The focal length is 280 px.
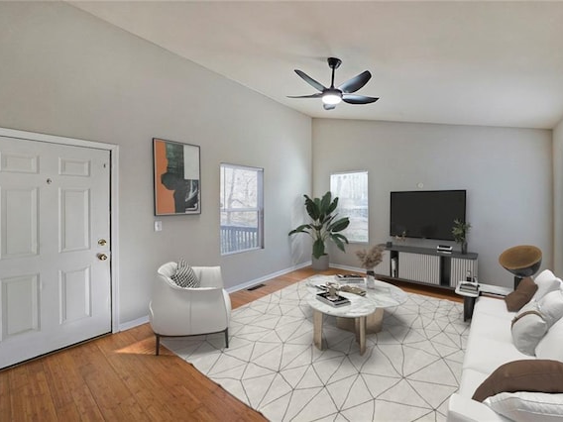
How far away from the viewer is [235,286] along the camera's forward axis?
14.9ft

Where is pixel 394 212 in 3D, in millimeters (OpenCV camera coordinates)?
(2042, 29, 5180)

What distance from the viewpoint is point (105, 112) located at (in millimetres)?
3020

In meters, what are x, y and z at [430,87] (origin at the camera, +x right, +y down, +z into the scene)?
(1.66, -1.37, 3.17)

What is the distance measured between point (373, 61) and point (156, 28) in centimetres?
229

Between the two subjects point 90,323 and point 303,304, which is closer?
point 90,323

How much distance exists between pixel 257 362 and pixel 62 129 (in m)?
2.85

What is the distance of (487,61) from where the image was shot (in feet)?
7.69

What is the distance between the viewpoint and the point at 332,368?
2.44 m

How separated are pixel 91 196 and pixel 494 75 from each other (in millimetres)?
4038

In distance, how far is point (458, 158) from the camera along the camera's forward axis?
4.66 metres

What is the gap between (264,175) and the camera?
5030 mm

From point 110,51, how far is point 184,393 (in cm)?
341

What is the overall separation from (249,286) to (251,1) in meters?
3.82

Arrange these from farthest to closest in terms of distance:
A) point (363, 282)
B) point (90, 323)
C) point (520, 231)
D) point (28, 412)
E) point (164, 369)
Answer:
point (520, 231)
point (363, 282)
point (90, 323)
point (164, 369)
point (28, 412)

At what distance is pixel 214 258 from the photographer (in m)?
4.21

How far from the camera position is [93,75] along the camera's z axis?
2921mm

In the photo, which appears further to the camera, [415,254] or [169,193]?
[415,254]

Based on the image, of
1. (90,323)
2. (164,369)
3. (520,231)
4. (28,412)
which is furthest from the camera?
(520,231)

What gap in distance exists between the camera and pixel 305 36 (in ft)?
8.54

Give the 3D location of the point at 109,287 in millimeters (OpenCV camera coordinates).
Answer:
(-1870, 836, 3084)

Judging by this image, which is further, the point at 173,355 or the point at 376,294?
the point at 376,294

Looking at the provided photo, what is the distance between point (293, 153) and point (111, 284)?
12.8 ft
